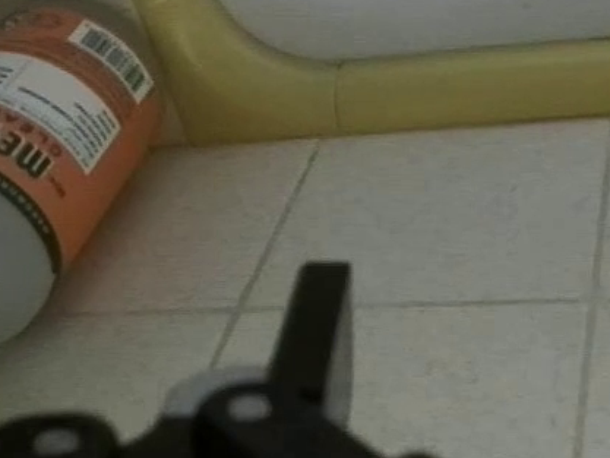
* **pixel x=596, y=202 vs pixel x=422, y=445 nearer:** pixel x=422, y=445
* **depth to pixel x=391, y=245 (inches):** 13.4
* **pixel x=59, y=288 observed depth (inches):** 14.7
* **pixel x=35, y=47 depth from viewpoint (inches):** 14.2
